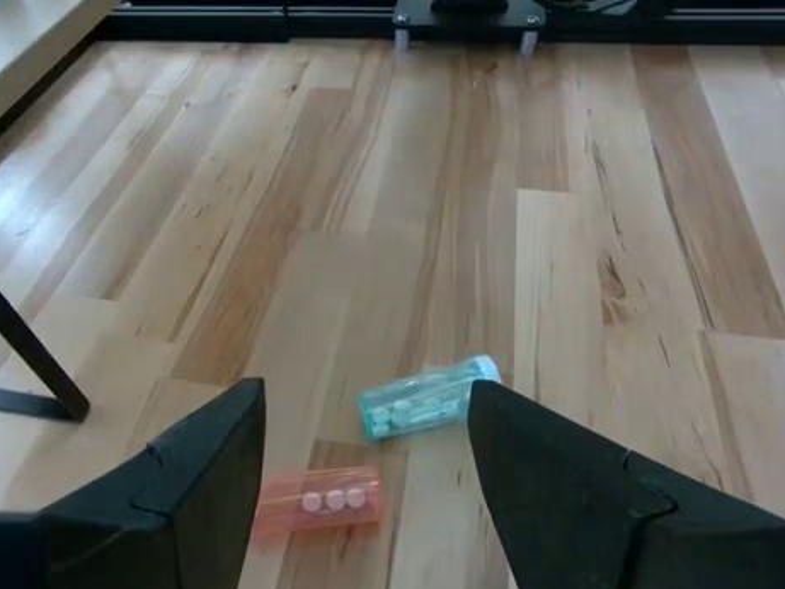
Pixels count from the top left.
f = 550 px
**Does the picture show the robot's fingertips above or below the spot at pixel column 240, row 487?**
above

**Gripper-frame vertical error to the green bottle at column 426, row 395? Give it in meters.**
down by 0.063

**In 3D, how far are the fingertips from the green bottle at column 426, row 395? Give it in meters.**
0.140

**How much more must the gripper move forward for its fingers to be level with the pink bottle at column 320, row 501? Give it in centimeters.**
9.0

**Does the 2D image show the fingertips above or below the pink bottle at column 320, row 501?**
above

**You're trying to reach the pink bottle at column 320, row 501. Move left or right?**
left

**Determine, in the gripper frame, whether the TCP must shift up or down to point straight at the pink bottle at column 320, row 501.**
down

